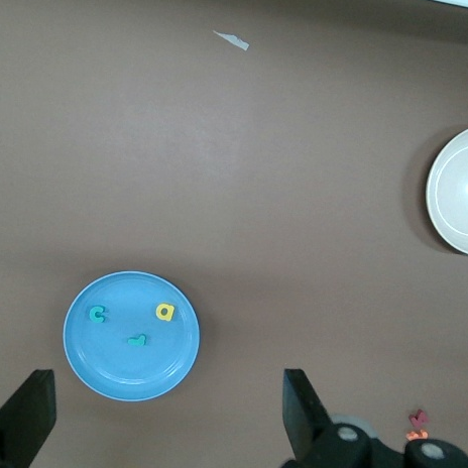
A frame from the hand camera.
Does reaching the blue plate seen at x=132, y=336 mean moving the hand left or right? Tell me briefly.
Left for the blue plate.

What's the approach distance from the fingertips to the blue plate? Use meters. A rough figure will do. Tell me briefly.
That'd be 0.41 m.

